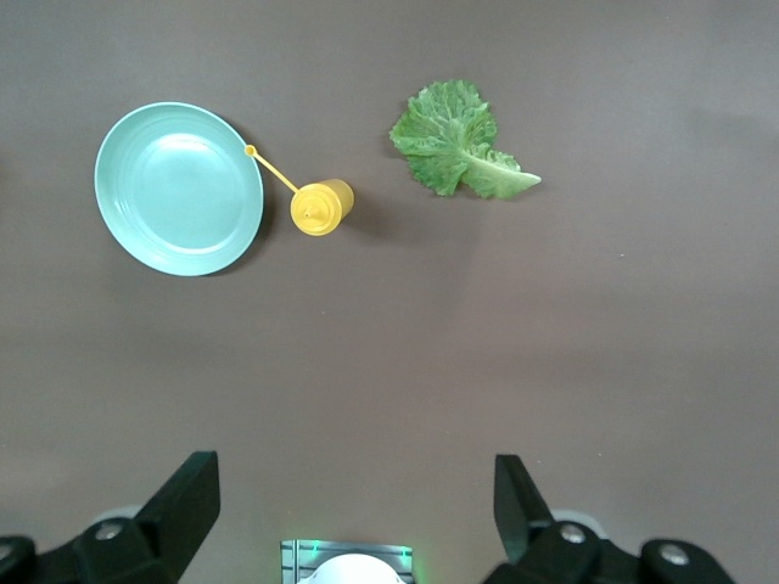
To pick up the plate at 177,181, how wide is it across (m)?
0.195 m.

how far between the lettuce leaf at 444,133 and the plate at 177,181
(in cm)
32.2 cm.

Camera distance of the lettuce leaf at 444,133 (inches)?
20.9 in.

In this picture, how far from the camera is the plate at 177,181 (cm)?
56.2 cm.

